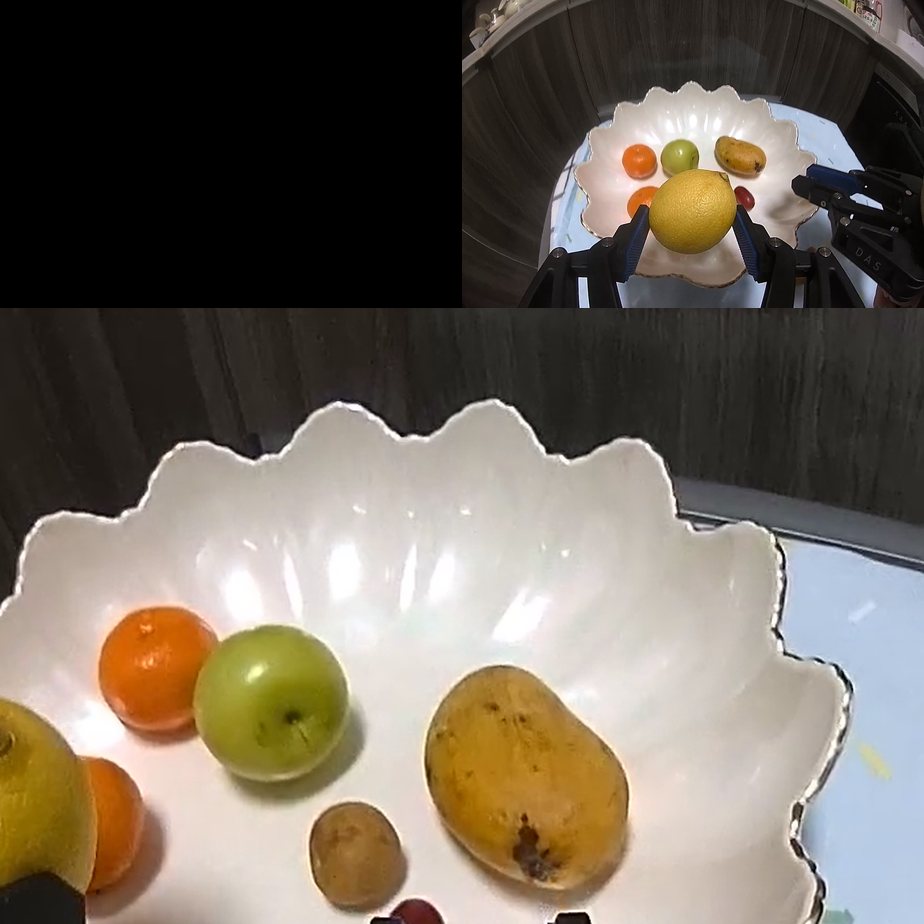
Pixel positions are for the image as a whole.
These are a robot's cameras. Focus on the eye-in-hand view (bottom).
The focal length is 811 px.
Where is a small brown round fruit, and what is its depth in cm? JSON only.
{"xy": [355, 856], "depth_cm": 21.3}
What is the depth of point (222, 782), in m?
0.260
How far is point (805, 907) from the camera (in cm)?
14.3
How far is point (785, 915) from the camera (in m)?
0.148
